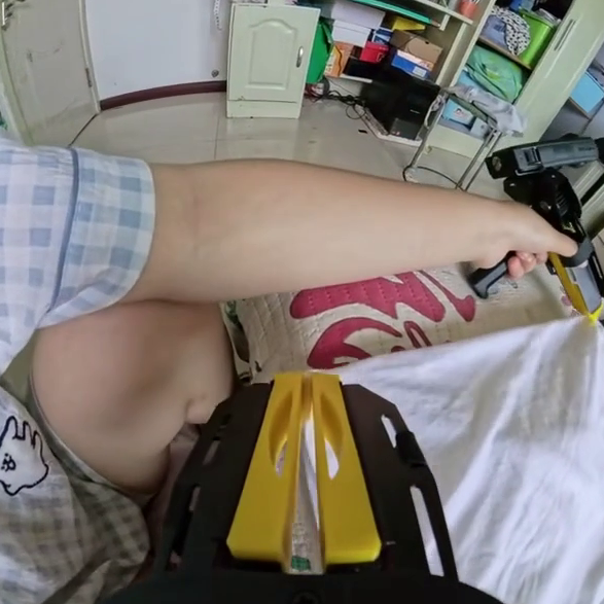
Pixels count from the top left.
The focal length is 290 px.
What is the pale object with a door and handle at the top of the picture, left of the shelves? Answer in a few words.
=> A small cabinet
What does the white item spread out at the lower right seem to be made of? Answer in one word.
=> Fabric
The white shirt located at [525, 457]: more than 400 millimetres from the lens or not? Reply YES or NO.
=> NO.
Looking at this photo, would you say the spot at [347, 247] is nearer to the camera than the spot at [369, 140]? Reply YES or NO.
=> YES.
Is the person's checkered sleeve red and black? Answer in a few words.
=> No, it's blue and white.
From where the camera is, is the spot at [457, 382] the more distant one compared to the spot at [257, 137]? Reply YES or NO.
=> NO.
